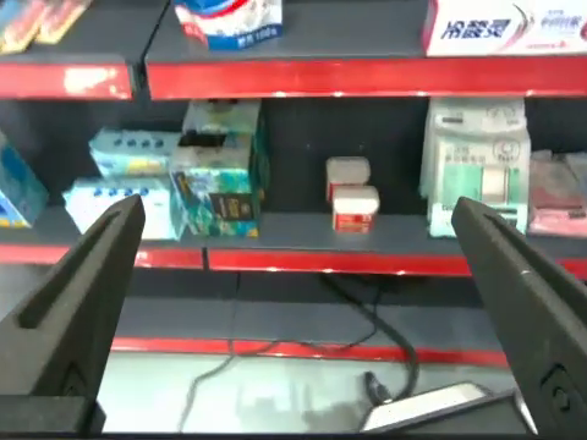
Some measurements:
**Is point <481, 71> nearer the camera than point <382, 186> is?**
yes

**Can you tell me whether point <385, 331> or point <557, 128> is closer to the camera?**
point <557, 128>

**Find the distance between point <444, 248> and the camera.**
78.4 cm

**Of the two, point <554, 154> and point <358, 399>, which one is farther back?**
point <358, 399>

